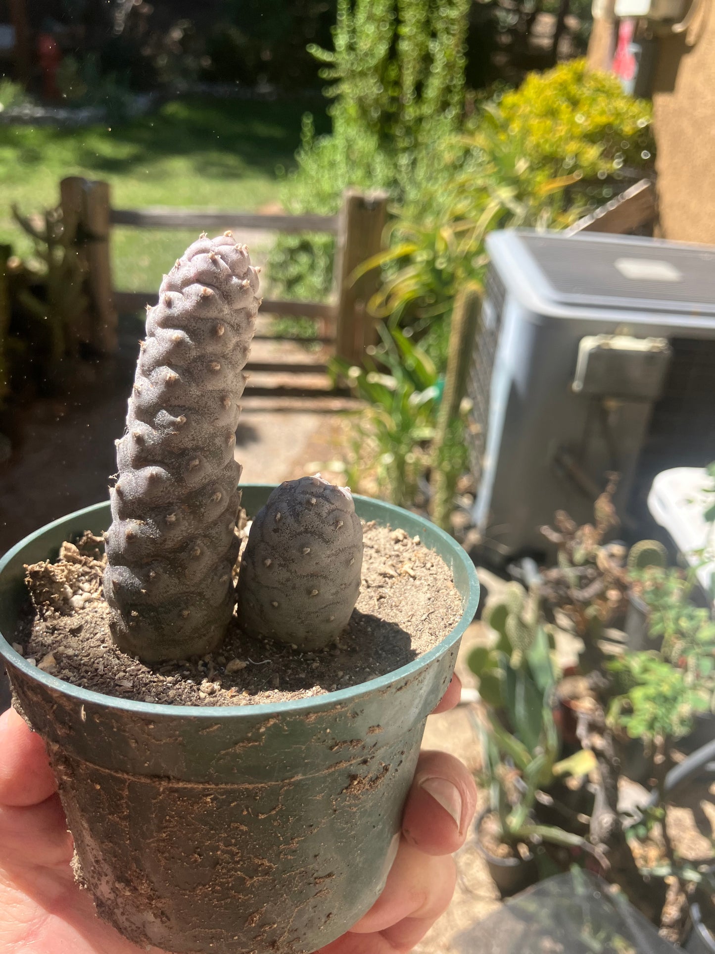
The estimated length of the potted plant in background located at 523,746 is 0.64 m.
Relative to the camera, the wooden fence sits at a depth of 4.59 m.
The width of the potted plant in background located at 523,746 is 0.23 m.
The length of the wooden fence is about 1.24 m.
